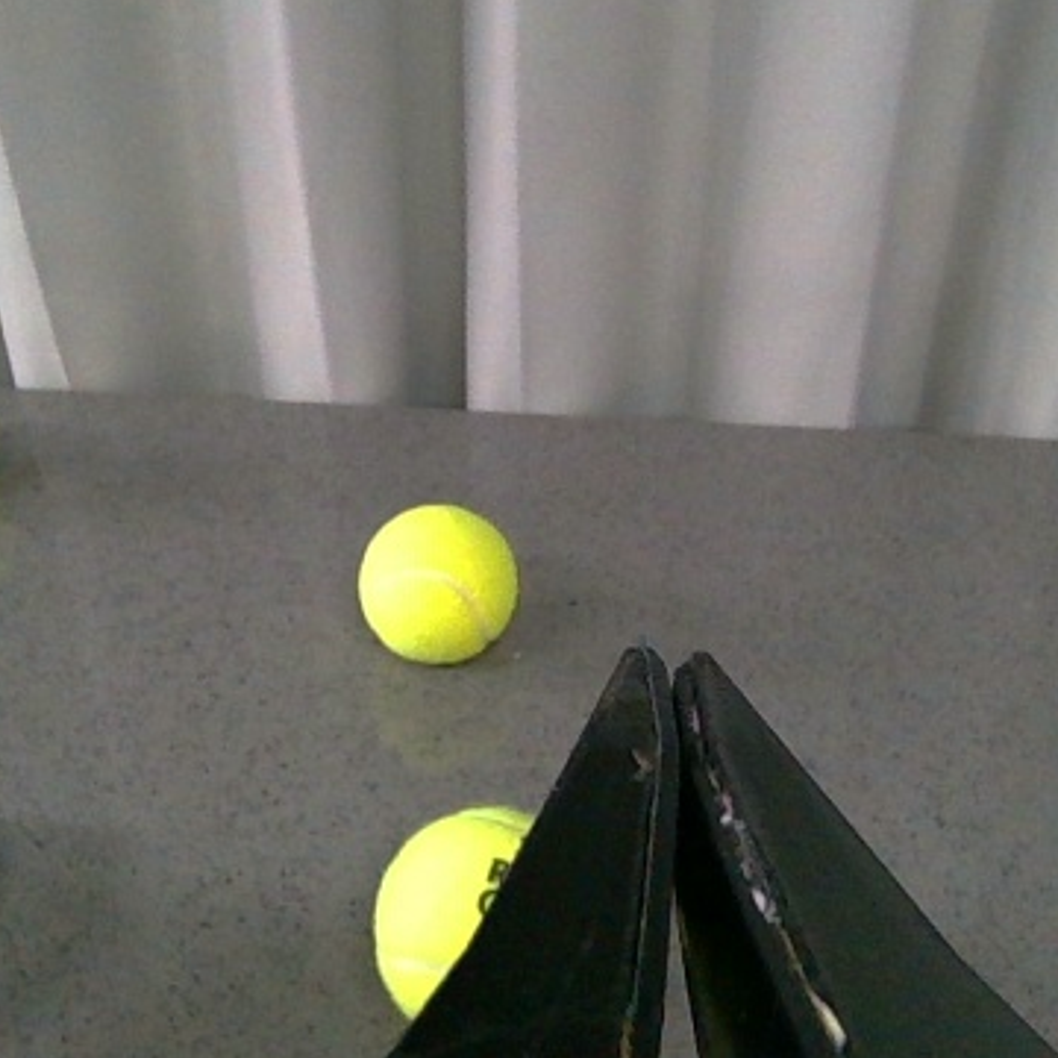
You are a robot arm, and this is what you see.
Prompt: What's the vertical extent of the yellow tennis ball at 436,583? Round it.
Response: 7 centimetres

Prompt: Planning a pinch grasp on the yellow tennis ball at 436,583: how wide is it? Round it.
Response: 7 centimetres

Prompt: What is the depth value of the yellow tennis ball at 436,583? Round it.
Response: 49 centimetres

